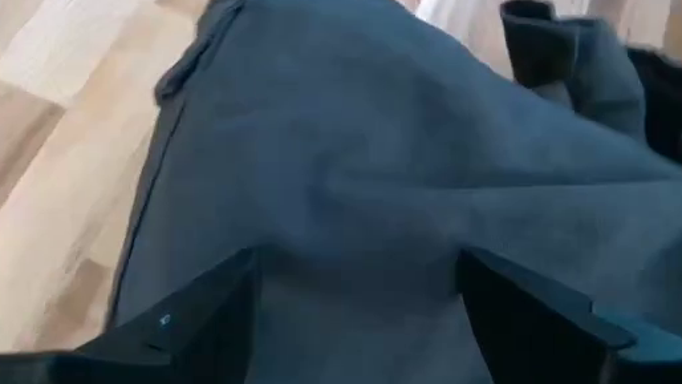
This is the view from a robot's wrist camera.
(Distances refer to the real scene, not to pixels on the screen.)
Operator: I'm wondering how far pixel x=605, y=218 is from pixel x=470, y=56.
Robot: 0.058 m
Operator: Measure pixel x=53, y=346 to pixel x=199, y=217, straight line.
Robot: 0.106 m
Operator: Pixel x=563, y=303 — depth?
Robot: 0.076 m
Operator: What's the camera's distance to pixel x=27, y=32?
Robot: 0.206 m
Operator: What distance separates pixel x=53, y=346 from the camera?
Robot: 0.165 m
